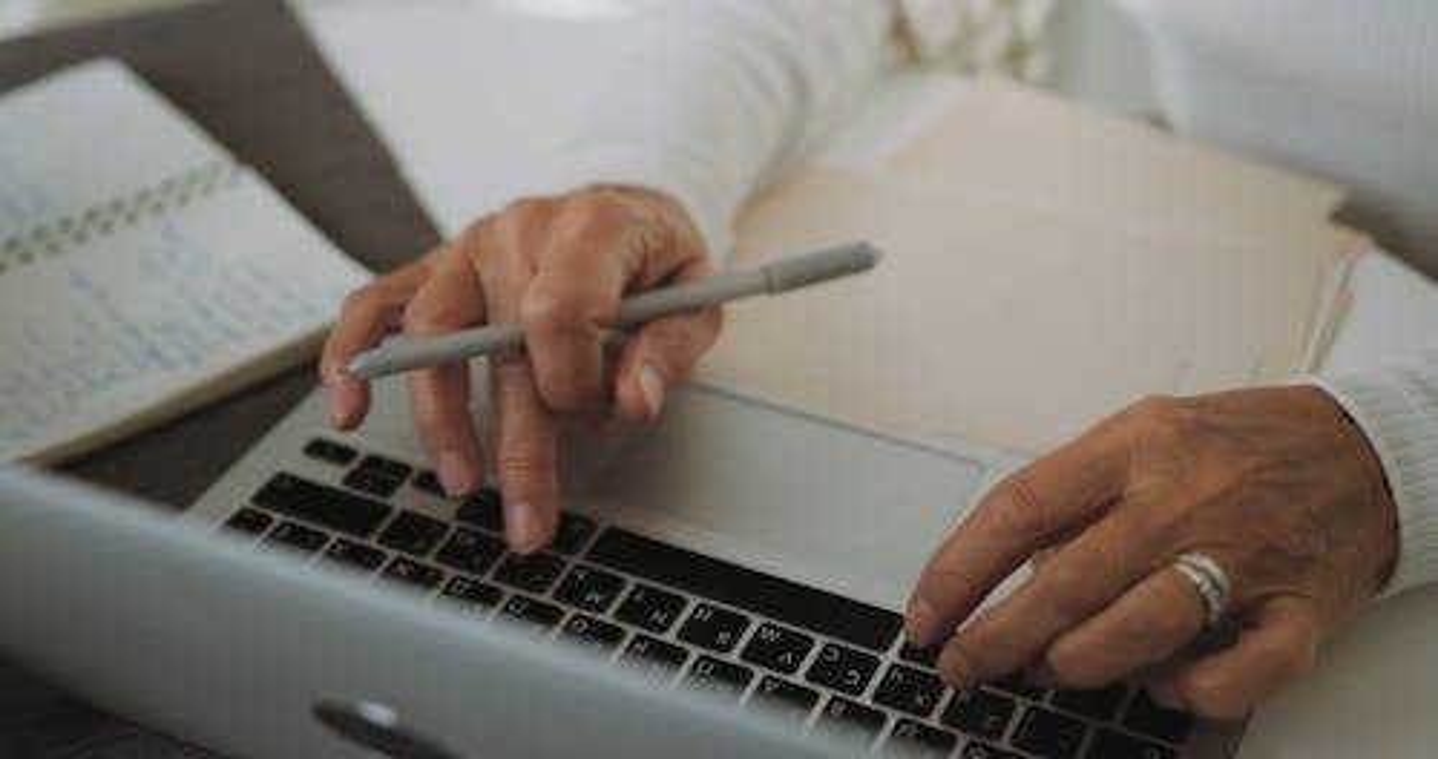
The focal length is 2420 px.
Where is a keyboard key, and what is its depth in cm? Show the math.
Location: (749, 590)
Edges: (593, 544), (895, 633)
Apparent span = sqrt((895 - 593)**2 + (633 - 544)**2) = 315 px
Actual span ~ 8.6 cm
Distance from the camera = focal length * actual span / apparent span = 2420 * 8.6 / 315 = 66.1 cm
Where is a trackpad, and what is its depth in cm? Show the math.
Location: (780, 490)
Edges: (568, 455), (956, 518)
Apparent span = sqrt((956 - 568)**2 + (518 - 455)**2) = 393 px
Actual span ~ 11.4 cm
Distance from the camera = focal length * actual span / apparent span = 2420 * 11.4 / 393 = 70.2 cm
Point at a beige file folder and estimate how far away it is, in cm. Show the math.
Location: (1036, 280)
Edges: (731, 314), (1353, 245)
Apparent span = sqrt((1353 - 731)**2 + (314 - 245)**2) = 626 px
Actual span ~ 20.0 cm
Distance from the camera = focal length * actual span / apparent span = 2420 * 20.0 / 626 = 77.3 cm
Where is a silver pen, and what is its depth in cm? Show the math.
Location: (625, 311)
Edges: (349, 369), (878, 254)
Apparent span = sqrt((878 - 349)**2 + (369 - 254)**2) = 541 px
Actual span ~ 15.8 cm
Distance from the camera = focal length * actual span / apparent span = 2420 * 15.8 / 541 = 70.7 cm
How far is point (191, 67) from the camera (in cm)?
93.3
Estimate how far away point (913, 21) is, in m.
0.945
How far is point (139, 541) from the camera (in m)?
0.548
